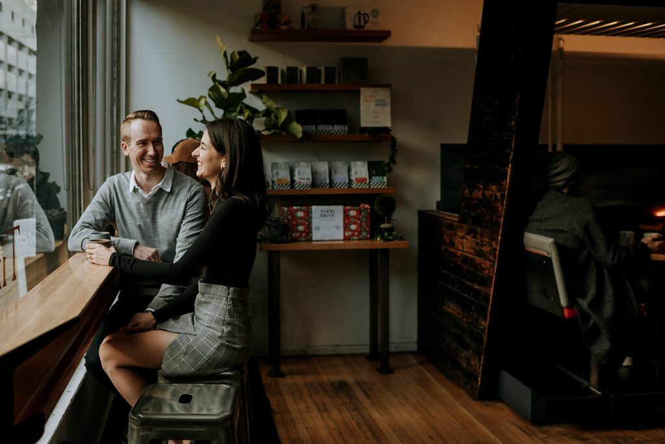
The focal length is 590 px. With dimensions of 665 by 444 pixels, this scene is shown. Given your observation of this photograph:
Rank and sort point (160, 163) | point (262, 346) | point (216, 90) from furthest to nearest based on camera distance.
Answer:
point (262, 346)
point (216, 90)
point (160, 163)

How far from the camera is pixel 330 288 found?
453 centimetres

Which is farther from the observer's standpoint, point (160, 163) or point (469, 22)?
point (469, 22)

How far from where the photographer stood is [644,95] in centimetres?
481

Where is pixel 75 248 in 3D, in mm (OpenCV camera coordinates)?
(-1069, 112, 2438)

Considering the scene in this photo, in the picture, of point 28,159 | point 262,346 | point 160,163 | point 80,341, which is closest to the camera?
point 80,341

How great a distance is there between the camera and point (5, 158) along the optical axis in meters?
1.80

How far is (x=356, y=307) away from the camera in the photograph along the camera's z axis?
15.0 ft

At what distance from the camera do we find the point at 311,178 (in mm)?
4215

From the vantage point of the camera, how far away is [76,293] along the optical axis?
1613 millimetres

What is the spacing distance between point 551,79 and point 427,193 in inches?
53.8

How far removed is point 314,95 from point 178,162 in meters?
1.40

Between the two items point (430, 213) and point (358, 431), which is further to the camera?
point (430, 213)

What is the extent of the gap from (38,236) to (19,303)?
2.59ft

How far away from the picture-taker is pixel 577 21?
406 cm

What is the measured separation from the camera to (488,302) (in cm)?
336

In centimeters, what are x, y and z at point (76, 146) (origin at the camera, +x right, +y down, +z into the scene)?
(-139, -41, 319)

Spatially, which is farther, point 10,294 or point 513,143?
point 513,143

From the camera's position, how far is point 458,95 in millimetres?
4582

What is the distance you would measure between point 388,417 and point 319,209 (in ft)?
4.98

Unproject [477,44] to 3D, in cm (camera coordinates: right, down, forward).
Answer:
(112, -137, 454)

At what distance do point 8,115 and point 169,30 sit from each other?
102 inches

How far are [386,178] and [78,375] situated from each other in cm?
250
